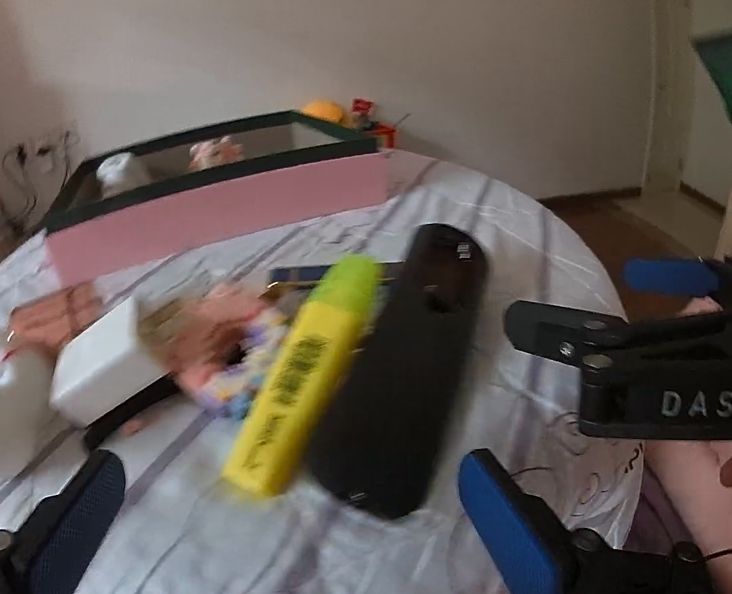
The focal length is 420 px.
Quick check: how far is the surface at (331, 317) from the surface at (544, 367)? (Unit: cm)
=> 9.9
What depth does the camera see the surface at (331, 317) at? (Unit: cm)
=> 15.1
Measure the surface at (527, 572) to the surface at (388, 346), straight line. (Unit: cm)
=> 9.7
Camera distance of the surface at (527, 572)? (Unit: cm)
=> 6.8
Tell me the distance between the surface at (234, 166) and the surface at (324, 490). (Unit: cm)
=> 23.5
